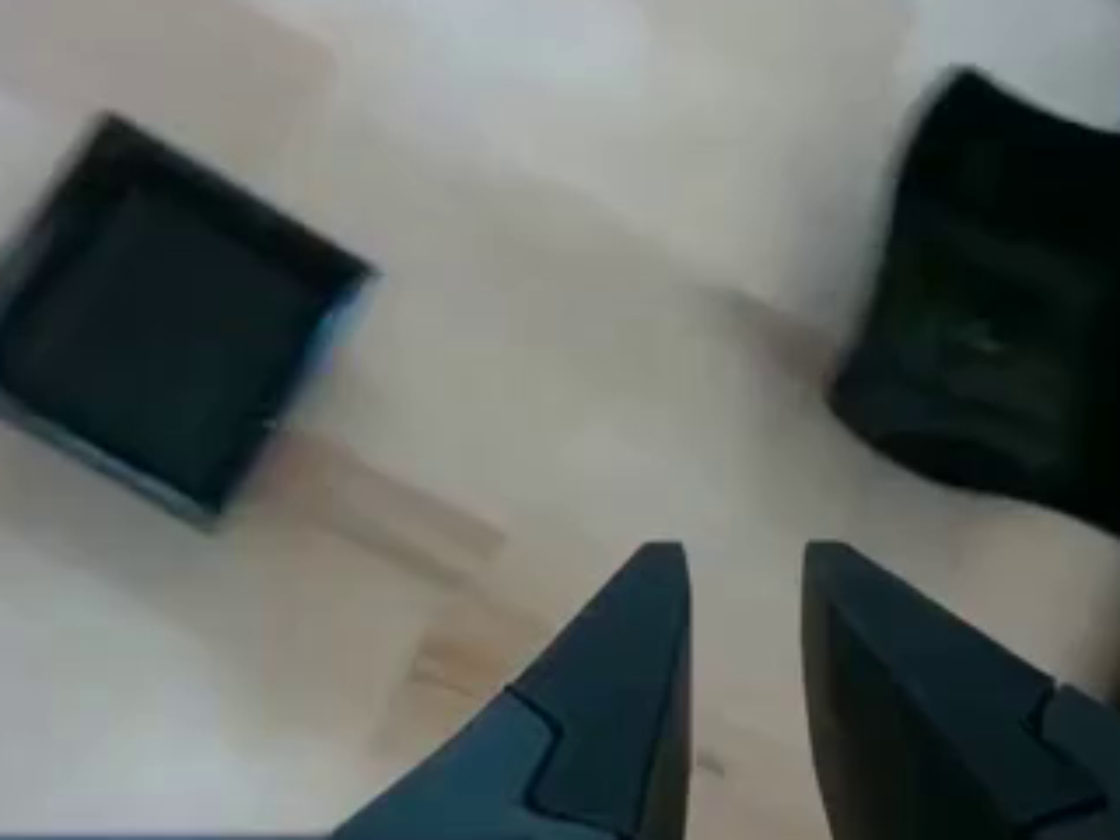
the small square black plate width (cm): 6.1
